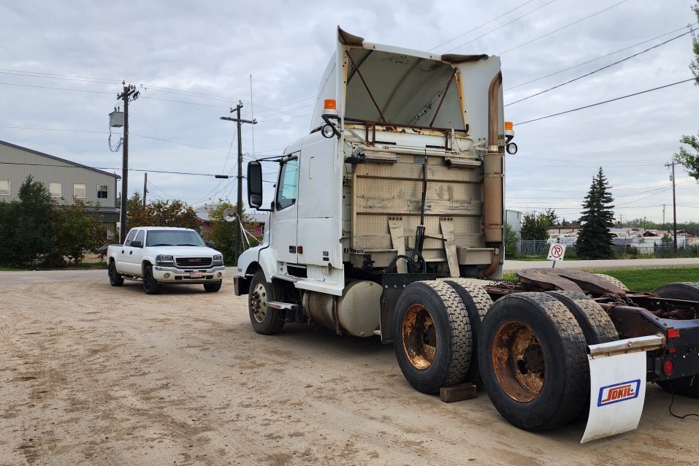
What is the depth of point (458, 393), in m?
5.648
